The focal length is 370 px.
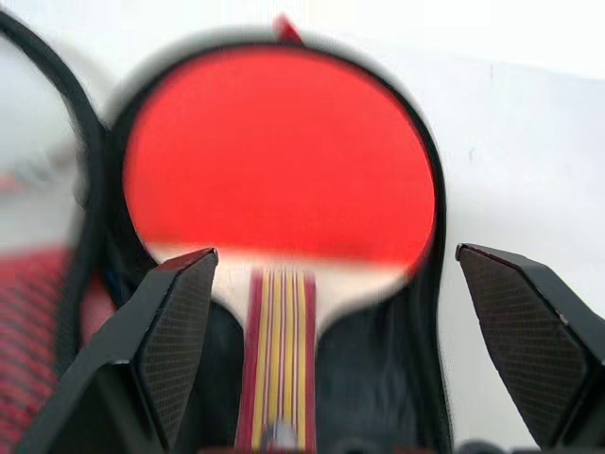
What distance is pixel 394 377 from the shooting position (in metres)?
0.163

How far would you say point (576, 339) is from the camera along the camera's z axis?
2.42 inches

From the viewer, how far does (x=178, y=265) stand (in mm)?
85

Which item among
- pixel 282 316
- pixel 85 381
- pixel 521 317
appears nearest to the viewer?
pixel 85 381

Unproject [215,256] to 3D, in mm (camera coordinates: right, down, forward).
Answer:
(-23, 9, 106)

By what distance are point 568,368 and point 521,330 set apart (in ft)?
0.045

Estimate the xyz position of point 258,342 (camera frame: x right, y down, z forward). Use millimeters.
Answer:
(-15, 48, 150)

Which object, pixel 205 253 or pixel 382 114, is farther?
pixel 382 114

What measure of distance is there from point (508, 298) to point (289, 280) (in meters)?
0.100

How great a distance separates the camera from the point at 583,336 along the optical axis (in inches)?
2.40

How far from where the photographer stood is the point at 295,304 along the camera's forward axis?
16.2 centimetres

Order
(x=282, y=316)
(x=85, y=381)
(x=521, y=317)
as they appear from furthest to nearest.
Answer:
(x=282, y=316) → (x=521, y=317) → (x=85, y=381)

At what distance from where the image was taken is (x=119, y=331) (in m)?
0.064

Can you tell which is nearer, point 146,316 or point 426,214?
point 146,316

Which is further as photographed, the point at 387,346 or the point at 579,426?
the point at 387,346

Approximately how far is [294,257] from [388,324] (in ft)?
0.176

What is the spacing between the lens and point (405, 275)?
0.592 feet

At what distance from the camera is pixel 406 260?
0.597ft

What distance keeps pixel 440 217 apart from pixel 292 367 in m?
0.117

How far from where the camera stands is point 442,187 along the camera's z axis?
217 millimetres

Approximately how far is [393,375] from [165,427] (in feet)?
0.395

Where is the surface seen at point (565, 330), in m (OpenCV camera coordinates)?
(0.047, 0.018, 0.064)

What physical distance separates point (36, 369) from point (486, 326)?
0.158 metres
